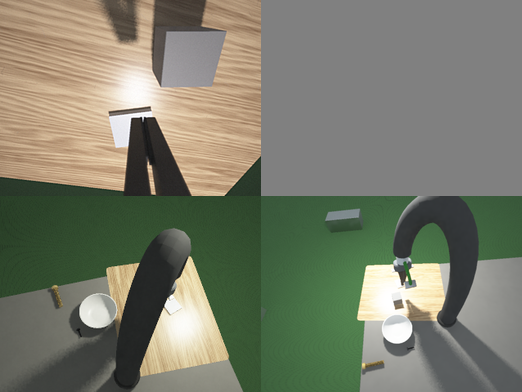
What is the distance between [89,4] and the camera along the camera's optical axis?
5.95 inches

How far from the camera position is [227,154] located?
0.261 metres

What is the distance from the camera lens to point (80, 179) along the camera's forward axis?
0.276 m

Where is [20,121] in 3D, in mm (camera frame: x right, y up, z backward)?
(-148, -32, -212)

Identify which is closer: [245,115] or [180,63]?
[180,63]

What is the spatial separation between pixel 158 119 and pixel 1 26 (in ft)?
0.677

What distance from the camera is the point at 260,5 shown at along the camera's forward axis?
158 millimetres

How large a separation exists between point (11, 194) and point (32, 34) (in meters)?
1.789

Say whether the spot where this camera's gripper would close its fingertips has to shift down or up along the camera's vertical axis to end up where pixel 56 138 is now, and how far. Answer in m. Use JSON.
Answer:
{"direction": "down", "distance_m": 0.042}

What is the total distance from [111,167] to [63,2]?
0.784 feet

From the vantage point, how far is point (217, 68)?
0.188 m

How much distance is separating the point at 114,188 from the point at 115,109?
17.3 cm

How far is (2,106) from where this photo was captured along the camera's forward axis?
0.657ft

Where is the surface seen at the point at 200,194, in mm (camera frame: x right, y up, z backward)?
(138, -192, -313)

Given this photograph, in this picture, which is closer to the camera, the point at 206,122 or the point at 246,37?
the point at 246,37

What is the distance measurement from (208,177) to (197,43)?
0.859 feet

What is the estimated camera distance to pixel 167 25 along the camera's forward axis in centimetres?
16.3

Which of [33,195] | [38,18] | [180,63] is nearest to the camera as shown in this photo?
[180,63]

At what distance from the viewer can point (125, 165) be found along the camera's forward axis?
0.263 metres

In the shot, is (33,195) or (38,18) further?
(33,195)

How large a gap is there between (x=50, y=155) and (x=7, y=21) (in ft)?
0.616

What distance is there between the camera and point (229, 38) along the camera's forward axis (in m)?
0.171

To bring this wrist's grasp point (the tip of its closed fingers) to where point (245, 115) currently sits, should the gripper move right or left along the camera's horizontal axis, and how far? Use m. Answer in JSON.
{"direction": "right", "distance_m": 0.154}

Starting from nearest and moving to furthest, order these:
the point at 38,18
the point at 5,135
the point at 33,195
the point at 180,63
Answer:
the point at 180,63, the point at 38,18, the point at 5,135, the point at 33,195

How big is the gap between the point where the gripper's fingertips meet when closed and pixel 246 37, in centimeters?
15.3

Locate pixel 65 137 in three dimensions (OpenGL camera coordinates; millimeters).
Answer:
(-94, -58, -229)

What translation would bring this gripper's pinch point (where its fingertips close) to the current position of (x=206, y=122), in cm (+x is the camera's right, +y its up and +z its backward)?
(10.0, -1.8, -10.7)
